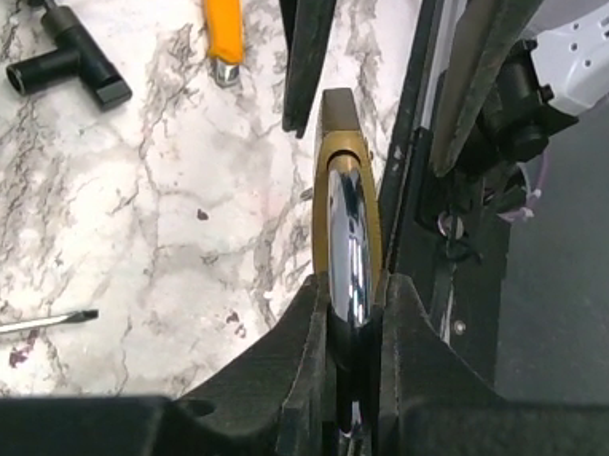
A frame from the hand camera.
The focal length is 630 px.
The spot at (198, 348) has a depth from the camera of 443 mm.
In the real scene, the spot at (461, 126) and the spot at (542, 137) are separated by 362 mm, point to point.
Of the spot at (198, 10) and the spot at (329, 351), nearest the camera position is the spot at (329, 351).
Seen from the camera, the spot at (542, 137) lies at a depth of 511 mm.
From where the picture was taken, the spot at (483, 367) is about 551 mm away.
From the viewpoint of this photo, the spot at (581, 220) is 696 mm away.
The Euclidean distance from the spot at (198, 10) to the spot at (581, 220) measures 474 mm.
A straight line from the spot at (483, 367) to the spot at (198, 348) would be 260 mm long.
